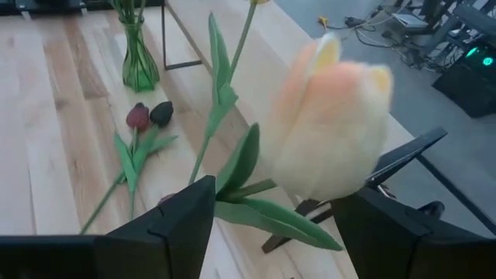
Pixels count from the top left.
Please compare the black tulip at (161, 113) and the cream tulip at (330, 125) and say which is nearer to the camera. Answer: the cream tulip
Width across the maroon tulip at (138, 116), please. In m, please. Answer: about 0.041m
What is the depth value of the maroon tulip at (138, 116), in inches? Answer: about 15.8in
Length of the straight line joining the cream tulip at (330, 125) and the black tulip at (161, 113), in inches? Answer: about 15.1in
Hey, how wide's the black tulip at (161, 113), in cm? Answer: about 4.5cm
